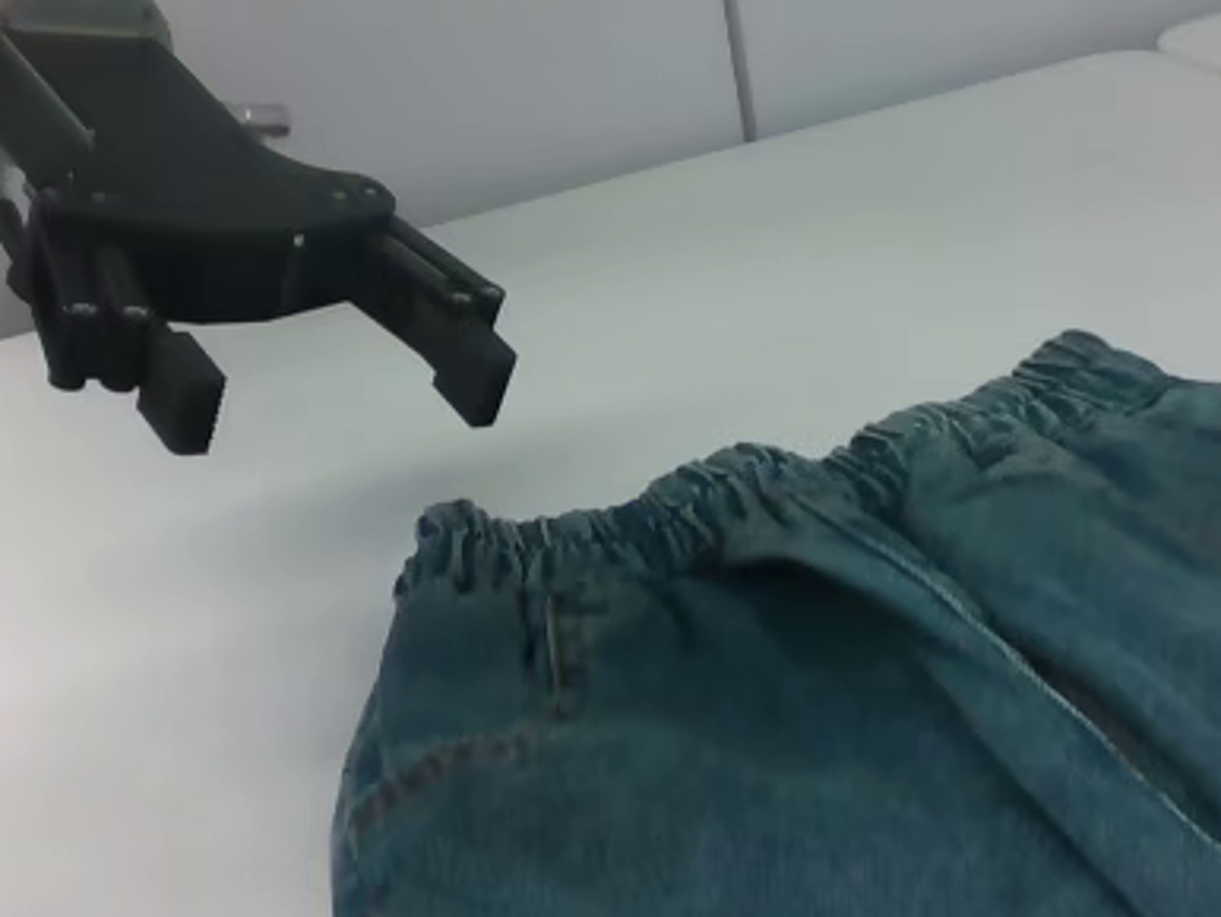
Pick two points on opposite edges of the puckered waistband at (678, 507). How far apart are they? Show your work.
Physical size ≈ 24.7 cm
Endpoints: (401, 584), (1163, 373)
Size in pixels = sqrt((1163 - 401)^2 + (584 - 373)^2) = 791 px
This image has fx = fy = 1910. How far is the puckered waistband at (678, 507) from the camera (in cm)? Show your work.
Depth = focal length * physical size / size in pixels = 1910 * 24.7 / 791 = 59.6 cm
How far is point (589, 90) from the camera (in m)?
0.896
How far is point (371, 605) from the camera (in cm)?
58.1
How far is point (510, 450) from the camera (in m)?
0.657
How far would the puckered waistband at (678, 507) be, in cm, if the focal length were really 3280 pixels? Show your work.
Depth = focal length * physical size / size in pixels = 3280 * 24.7 / 791 = 102.4 cm
